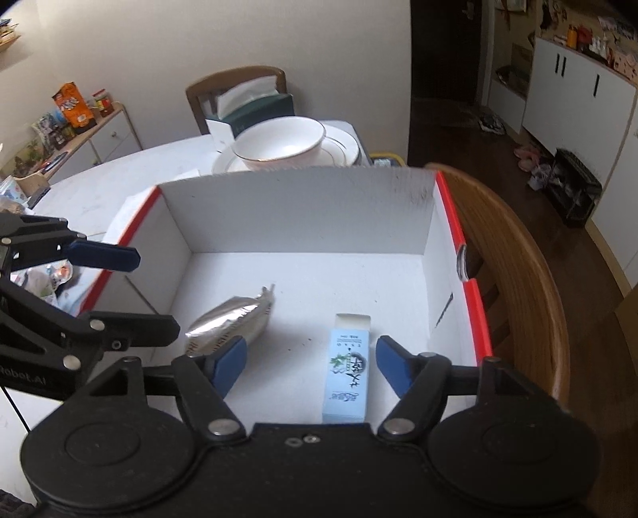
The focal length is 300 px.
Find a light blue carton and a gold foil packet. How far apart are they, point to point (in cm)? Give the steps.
Light blue carton: pixel (349, 370), depth ≈ 21.0 cm
Gold foil packet: pixel (231, 318), depth ≈ 21.9 cm
Gap in the image plane ≈ 9.6 cm
Depth gap = 21.9 - 21.0 = 0.9 cm
Straight-line distance = sqrt(gap in the image plane^2 + depth gap^2) = sqrt(9.6^2 + 0.9^2) = 9.6 cm
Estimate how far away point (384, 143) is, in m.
1.268
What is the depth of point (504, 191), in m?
1.523
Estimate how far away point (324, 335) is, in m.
0.269
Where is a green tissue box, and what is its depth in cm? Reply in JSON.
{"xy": [255, 107], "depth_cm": 46.2}
